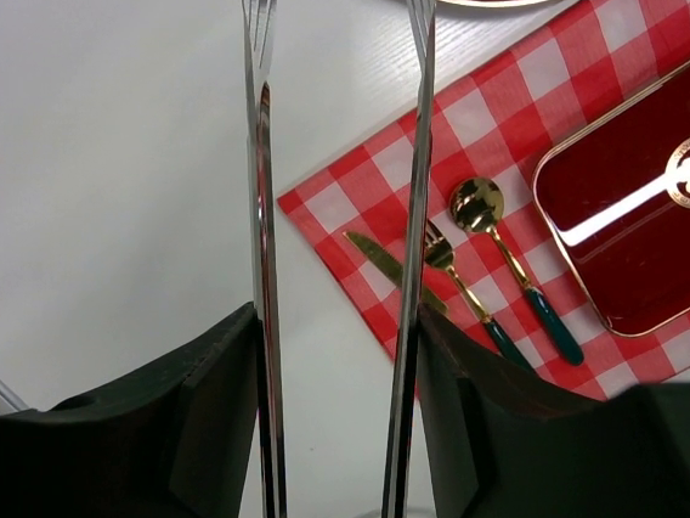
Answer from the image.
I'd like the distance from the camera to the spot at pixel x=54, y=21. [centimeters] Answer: Approximately 31.2 centimeters.
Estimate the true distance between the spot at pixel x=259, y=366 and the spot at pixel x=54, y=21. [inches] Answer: Around 12.1 inches, point to point.
